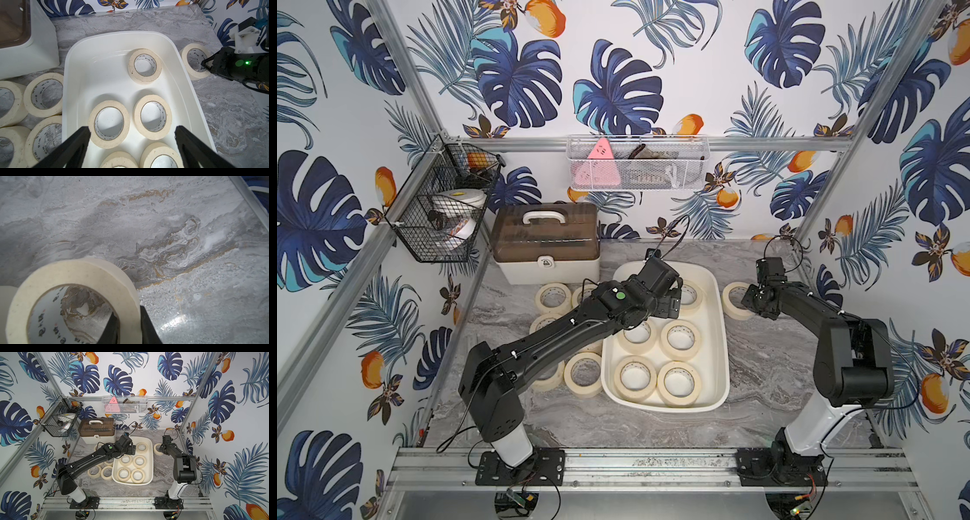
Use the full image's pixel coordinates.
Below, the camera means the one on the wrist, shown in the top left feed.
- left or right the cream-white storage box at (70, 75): left
